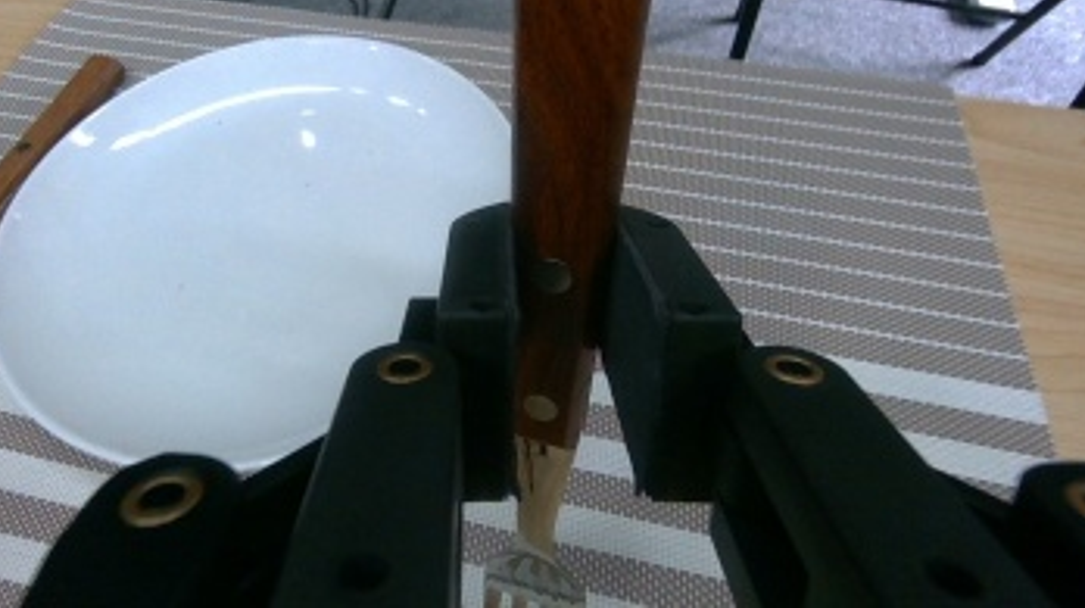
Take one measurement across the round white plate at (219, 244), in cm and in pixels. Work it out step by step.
Physical size ≈ 20.1 cm
Edge pixels: (65, 439), (389, 43)
Size in pixels = sqrt((389 - 65)^2 + (439 - 43)^2) = 512 px
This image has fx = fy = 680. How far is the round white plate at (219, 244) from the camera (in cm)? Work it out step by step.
Depth = focal length * physical size / size in pixels = 680 * 20.1 / 512 = 26.7 cm
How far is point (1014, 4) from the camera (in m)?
1.246
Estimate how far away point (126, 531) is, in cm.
5.5
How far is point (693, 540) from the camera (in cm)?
20.0
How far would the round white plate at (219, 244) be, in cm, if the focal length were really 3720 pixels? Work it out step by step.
Depth = focal length * physical size / size in pixels = 3720 * 20.1 / 512 = 146.0 cm
